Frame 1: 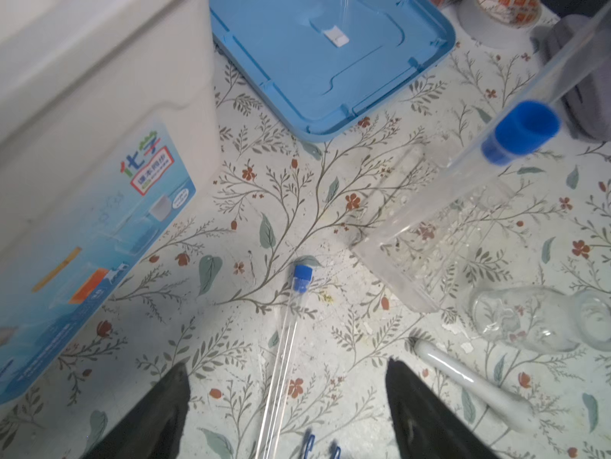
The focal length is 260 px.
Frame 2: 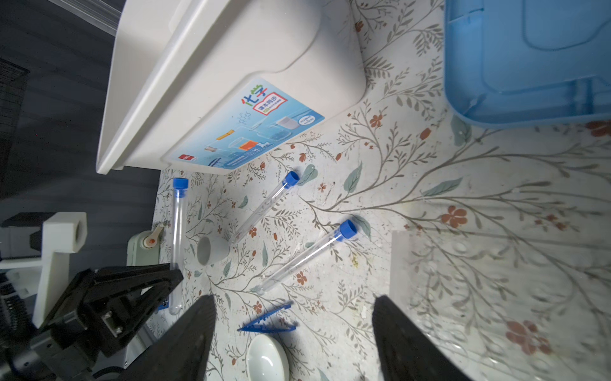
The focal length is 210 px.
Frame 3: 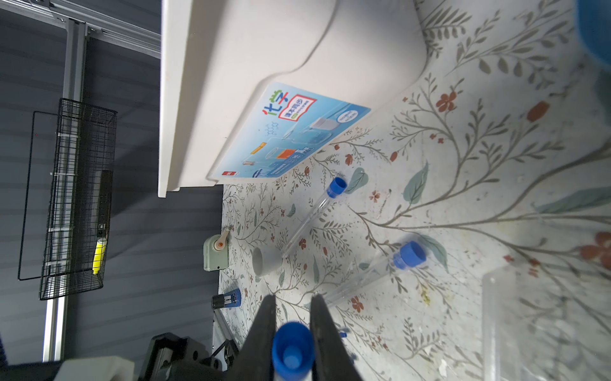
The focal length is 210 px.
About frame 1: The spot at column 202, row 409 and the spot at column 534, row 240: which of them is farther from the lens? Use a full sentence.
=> Ranking the spot at column 202, row 409 and the spot at column 534, row 240 by depth, the farther comes out as the spot at column 534, row 240.
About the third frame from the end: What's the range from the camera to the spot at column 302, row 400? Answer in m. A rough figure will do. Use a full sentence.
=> The camera is separated from the spot at column 302, row 400 by 0.21 m.
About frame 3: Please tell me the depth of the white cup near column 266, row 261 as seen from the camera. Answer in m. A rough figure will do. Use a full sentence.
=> The photo places the white cup near column 266, row 261 at a depth of 0.32 m.
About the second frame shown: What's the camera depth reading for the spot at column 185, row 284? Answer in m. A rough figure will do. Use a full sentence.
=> Relative to the camera, the spot at column 185, row 284 sits at a depth of 0.44 m.
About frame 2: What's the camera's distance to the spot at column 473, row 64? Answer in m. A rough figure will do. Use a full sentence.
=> The range from the camera to the spot at column 473, row 64 is 0.16 m.
